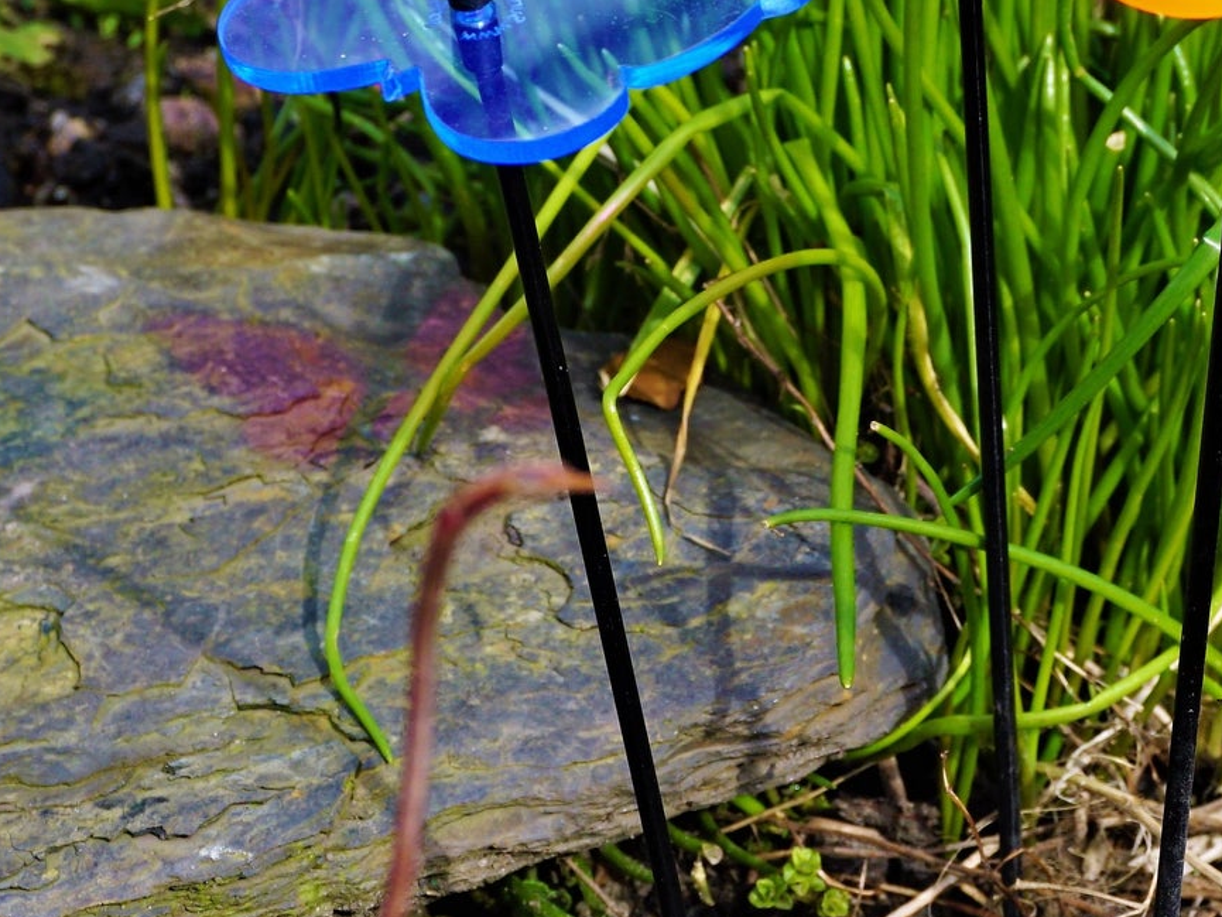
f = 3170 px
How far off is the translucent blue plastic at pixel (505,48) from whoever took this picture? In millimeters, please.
523 mm

